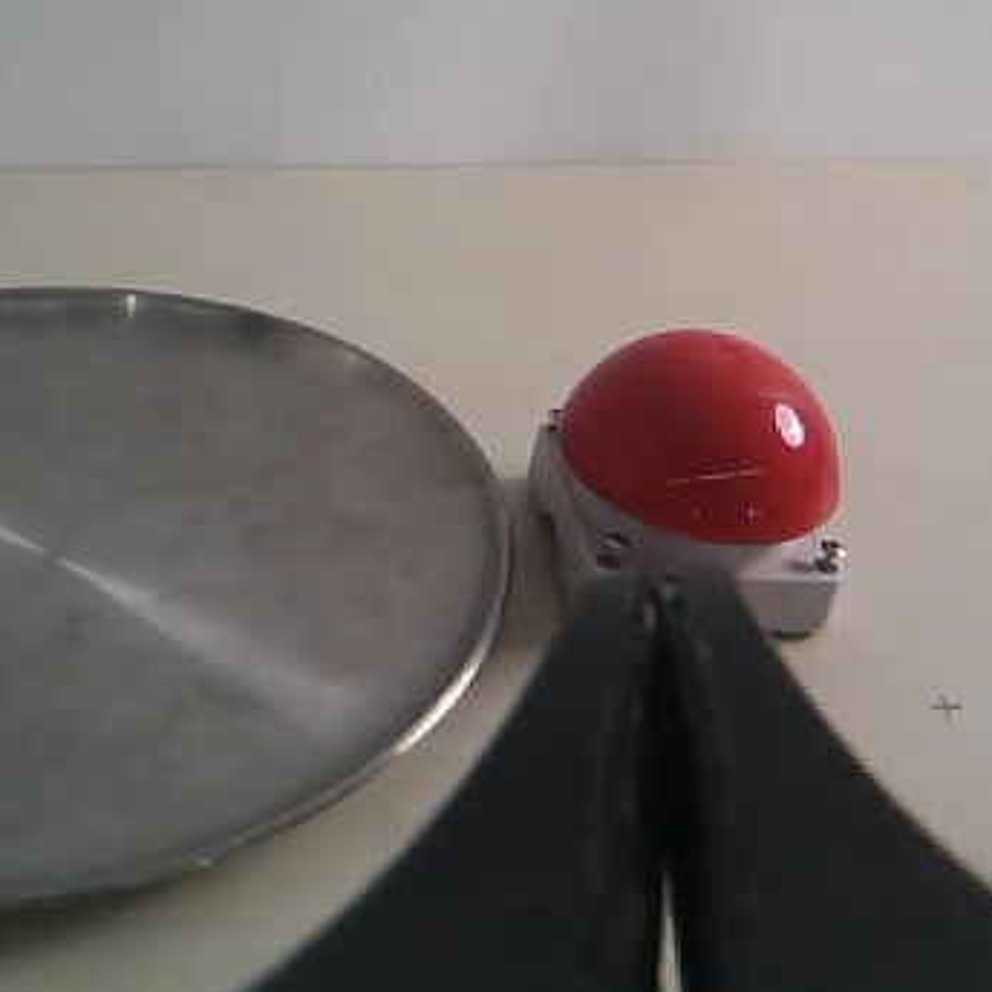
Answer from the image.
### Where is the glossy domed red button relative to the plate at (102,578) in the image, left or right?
right

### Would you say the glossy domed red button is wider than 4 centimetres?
yes

